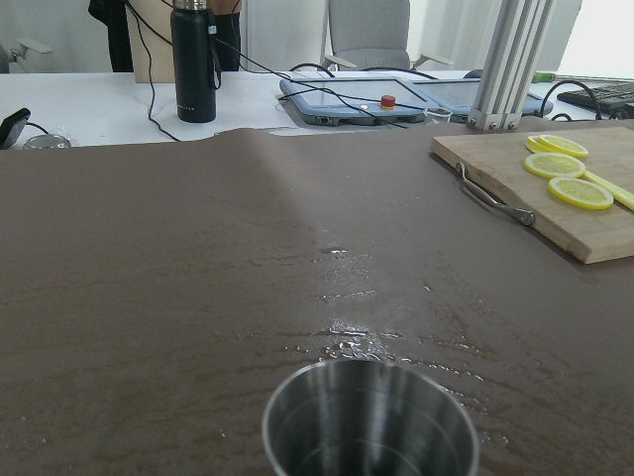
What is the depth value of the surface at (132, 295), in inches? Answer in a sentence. Seen from the camera, the surface at (132, 295) lies at a depth of 11.9 inches.
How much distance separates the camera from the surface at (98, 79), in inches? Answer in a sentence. Relative to the camera, the surface at (98, 79) sits at a depth of 39.7 inches.
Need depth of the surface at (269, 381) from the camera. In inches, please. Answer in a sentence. The distance between the lens and the surface at (269, 381) is 10.0 inches.
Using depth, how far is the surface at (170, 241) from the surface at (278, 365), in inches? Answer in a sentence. The direct distance between the surface at (170, 241) and the surface at (278, 365) works out to 5.8 inches.
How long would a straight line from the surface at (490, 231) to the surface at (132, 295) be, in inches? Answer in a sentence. Going straight from the surface at (490, 231) to the surface at (132, 295) covers 11.8 inches.
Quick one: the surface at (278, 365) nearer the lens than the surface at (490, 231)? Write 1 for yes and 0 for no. 1
